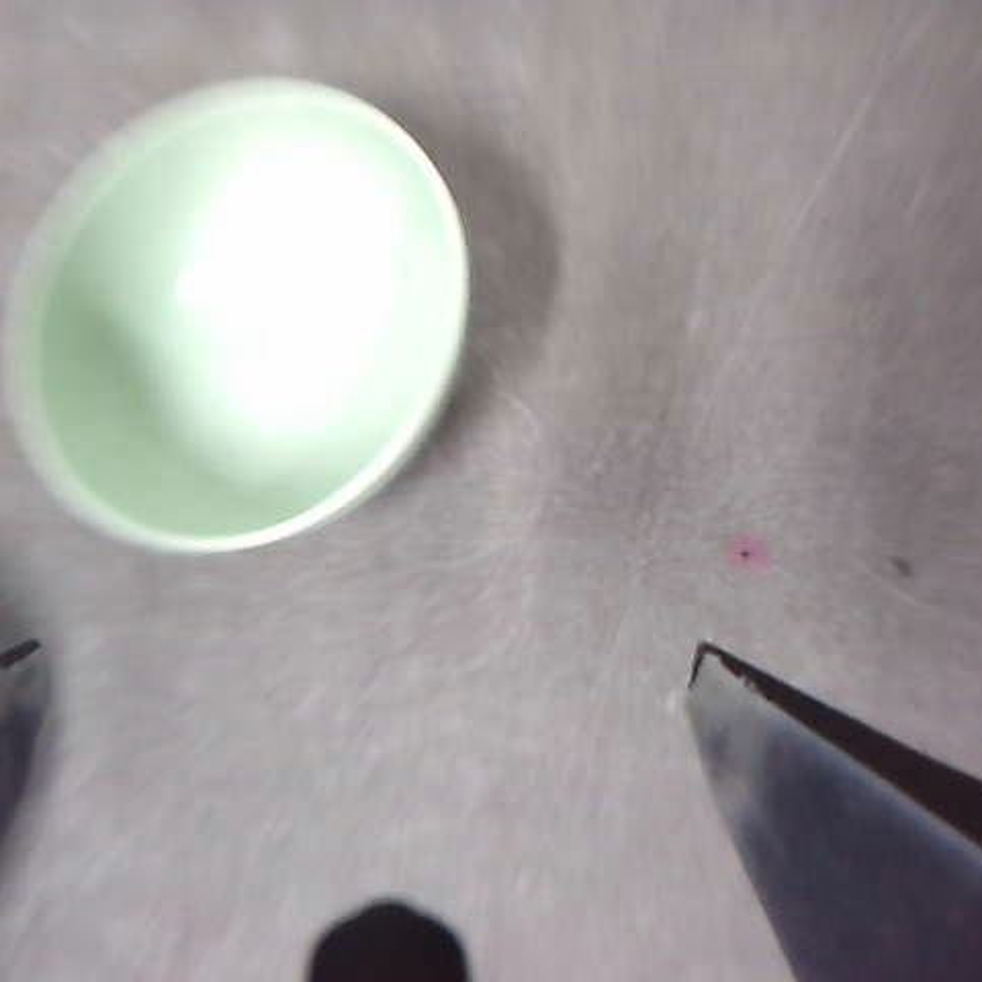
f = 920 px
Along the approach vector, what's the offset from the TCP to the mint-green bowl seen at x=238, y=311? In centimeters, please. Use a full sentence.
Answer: To be level with the mint-green bowl seen at x=238, y=311, the gripper must still advance 19.1 centimeters.
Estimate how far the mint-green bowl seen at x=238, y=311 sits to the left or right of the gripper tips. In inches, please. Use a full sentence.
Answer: The sideways correction needed to align the end effector with the mint-green bowl seen at x=238, y=311 is 1.8 inches left.
